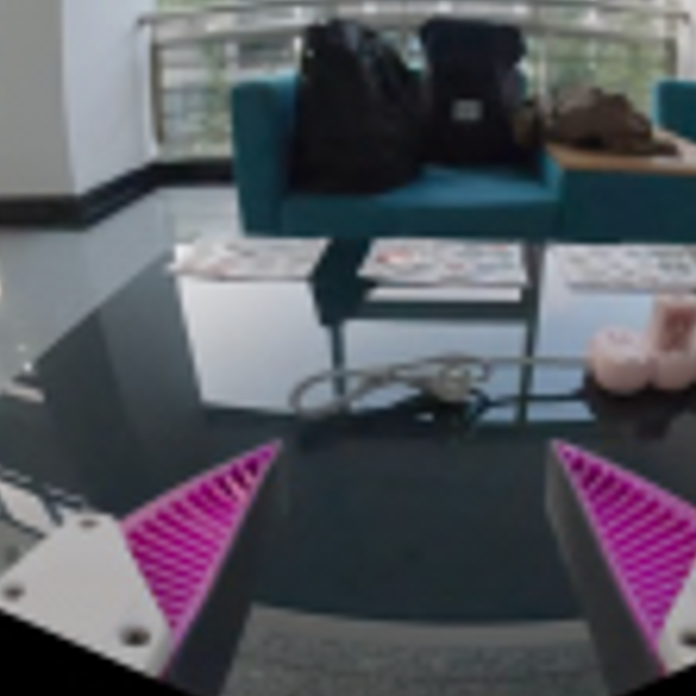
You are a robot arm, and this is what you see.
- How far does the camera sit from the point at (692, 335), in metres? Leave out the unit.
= 0.415
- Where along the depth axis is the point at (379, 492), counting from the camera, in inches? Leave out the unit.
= 14.6
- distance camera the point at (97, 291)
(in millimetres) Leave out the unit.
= 1918
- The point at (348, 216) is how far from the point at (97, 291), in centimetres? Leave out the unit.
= 124.7
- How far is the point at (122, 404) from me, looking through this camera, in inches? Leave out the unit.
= 18.3
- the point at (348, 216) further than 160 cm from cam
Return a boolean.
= False
